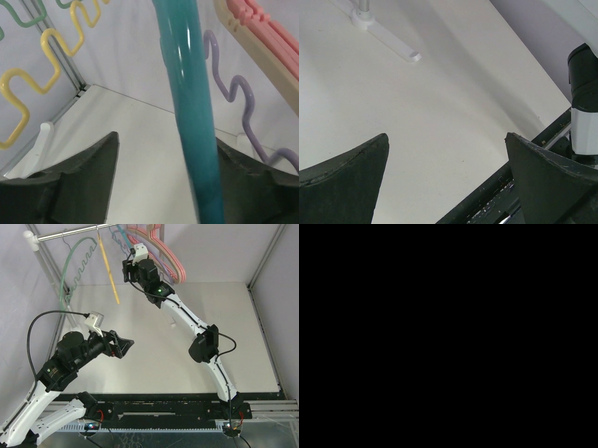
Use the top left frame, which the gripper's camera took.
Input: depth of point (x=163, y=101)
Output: I'd estimate 54.3 cm.
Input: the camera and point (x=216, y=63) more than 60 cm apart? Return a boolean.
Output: False
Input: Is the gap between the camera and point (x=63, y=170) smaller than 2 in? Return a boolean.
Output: False
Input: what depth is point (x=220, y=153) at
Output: About 10.1 cm.
